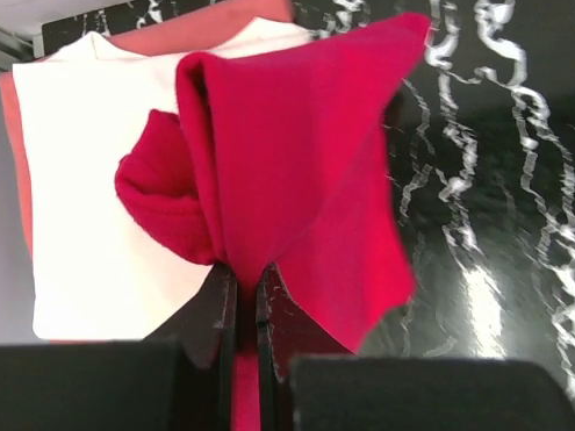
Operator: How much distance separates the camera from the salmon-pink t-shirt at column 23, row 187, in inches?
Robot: 14.4 inches
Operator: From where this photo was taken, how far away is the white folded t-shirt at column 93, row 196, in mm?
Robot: 342 millimeters
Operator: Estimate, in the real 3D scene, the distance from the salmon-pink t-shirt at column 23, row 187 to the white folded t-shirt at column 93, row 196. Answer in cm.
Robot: 7.6 centimeters
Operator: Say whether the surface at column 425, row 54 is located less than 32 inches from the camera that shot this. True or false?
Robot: true
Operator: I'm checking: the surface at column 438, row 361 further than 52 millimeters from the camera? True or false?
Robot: false
